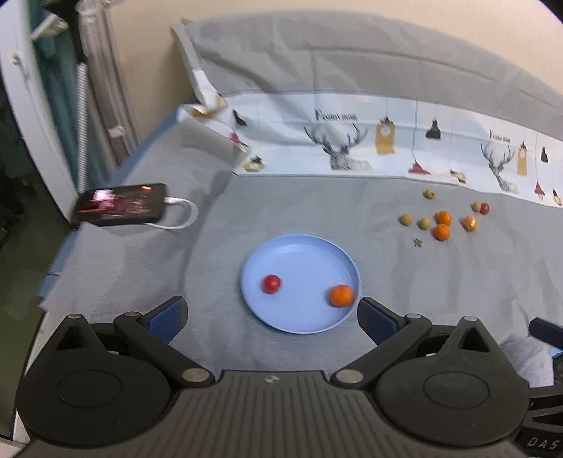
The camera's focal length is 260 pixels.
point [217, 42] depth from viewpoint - 0.572 meters
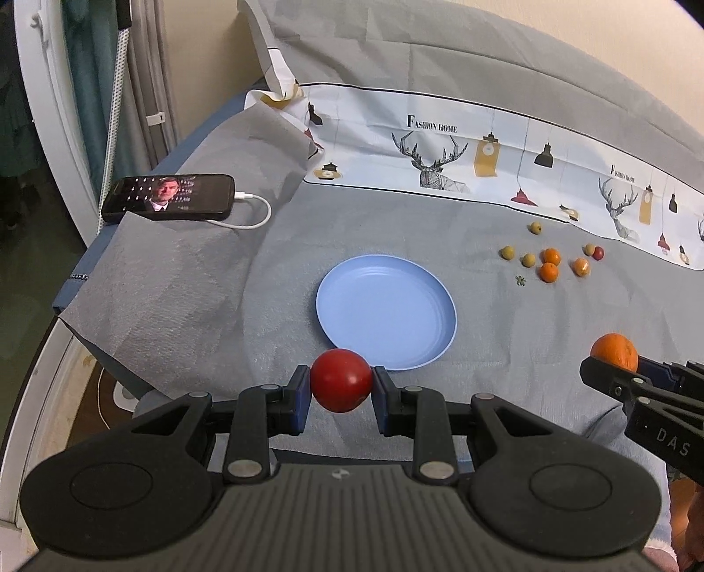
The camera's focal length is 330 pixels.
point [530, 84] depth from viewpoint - 0.568 meters
